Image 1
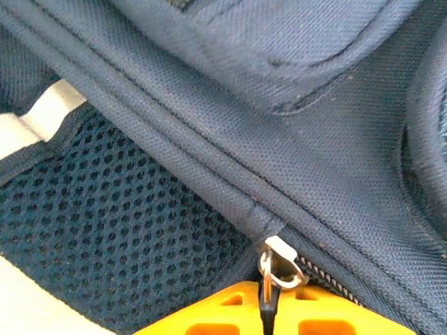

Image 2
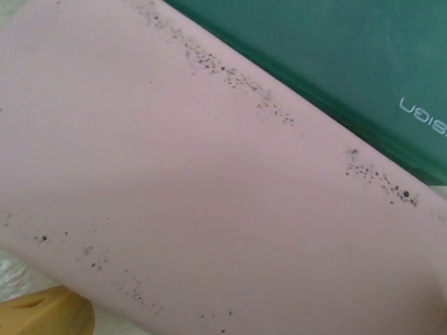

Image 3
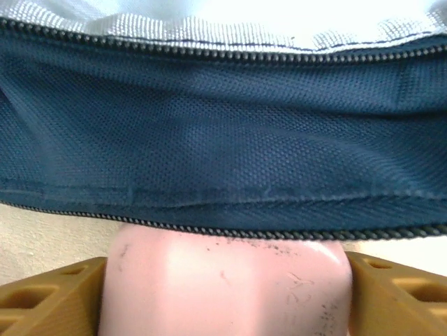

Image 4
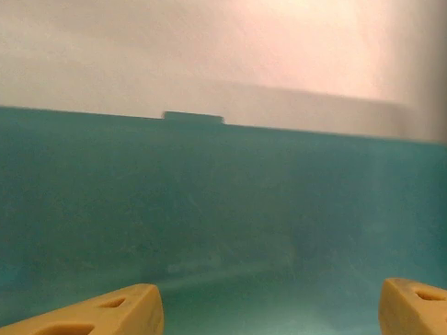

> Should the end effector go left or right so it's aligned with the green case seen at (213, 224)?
left
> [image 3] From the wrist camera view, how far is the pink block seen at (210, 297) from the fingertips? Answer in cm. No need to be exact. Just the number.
3
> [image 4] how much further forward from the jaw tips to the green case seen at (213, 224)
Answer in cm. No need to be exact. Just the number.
3
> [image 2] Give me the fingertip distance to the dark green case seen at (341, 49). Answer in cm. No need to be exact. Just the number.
7
